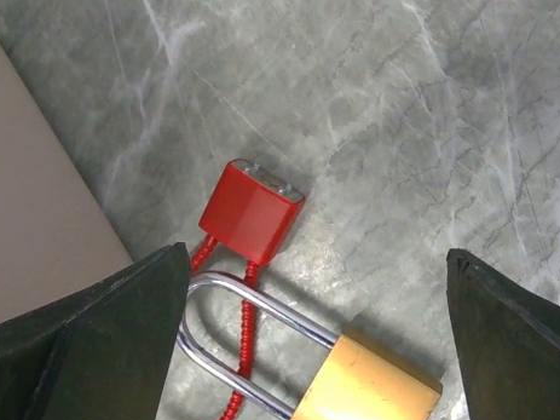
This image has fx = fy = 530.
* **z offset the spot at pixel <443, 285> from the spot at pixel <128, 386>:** 9 cm.
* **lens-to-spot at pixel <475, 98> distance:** 19 cm.
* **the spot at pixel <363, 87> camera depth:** 20 cm.
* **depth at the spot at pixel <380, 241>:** 21 cm.
